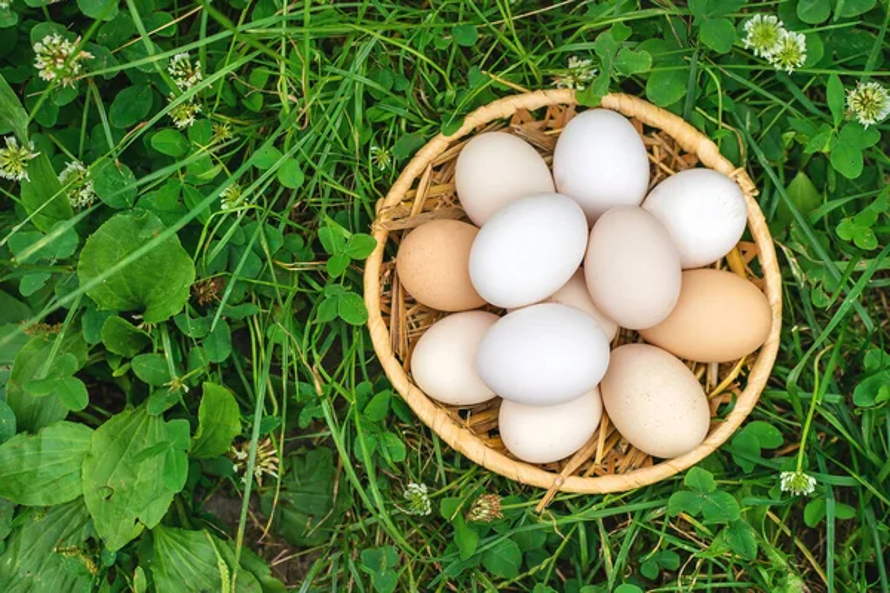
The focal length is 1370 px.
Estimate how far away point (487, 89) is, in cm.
67.3
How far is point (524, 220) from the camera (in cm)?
60.7
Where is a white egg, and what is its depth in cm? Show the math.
Pixel: (543, 355)
Edge pixels: (476, 363), (607, 347)
Size in pixels = √((607 − 476)² + (363 − 347)²) = 132 px
True size ≈ 5.8 cm
Distance = focal length × true size ÷ size in pixels = 1370 × 5.8 ÷ 132 = 60.2 cm
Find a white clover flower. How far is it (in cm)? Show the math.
Pixel: (58, 60)
Edge pixels: (34, 45), (79, 70)
Size in pixels = √((79 − 34)² + (70 − 45)²) = 51 px
True size ≈ 2.3 cm
Distance = focal length × true size ÷ size in pixels = 1370 × 2.3 ÷ 51 = 61.8 cm
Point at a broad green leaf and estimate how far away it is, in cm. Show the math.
Pixel: (126, 476)
Edge pixels: (119, 549), (134, 409)
Size in pixels = √((134 − 119)² + (549 − 409)²) = 141 px
True size ≈ 6.5 cm
Distance = focal length × true size ÷ size in pixels = 1370 × 6.5 ÷ 141 = 63.2 cm
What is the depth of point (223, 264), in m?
0.658
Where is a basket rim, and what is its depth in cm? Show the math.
Pixel: (467, 436)
Edge pixels: (447, 442), (714, 146)
Size in pixels = √((714 − 447)² + (442 − 146)²) = 399 px
True size ≈ 18.9 cm
Distance = focal length × true size ÷ size in pixels = 1370 × 18.9 ÷ 399 = 64.9 cm
